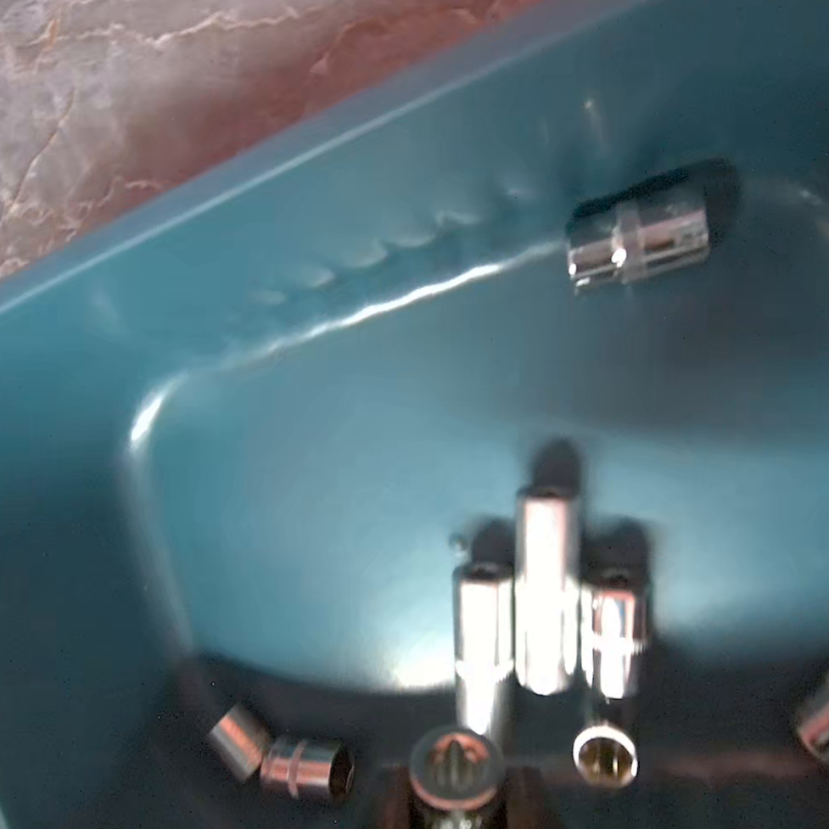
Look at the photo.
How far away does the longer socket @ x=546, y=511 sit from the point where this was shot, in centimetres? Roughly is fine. 14 centimetres.
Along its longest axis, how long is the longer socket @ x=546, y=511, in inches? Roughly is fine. 2 inches.
